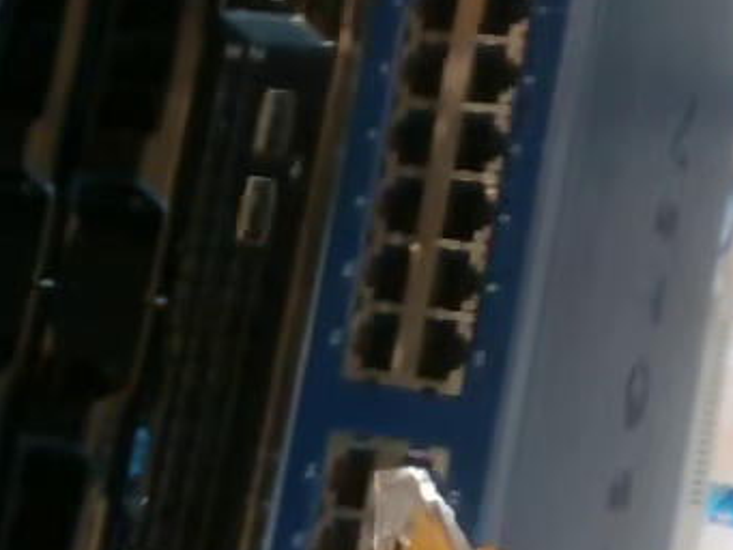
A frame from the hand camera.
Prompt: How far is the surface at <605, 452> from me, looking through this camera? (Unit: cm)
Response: 34.2 cm.

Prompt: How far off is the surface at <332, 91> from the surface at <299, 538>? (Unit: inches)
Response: 3.5 in.

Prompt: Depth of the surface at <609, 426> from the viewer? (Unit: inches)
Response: 13.5 in.

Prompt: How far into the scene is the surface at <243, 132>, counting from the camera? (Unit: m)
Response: 0.268 m.

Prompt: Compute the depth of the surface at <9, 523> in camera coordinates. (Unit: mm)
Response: 271 mm.

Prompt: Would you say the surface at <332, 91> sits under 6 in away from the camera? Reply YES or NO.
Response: NO.

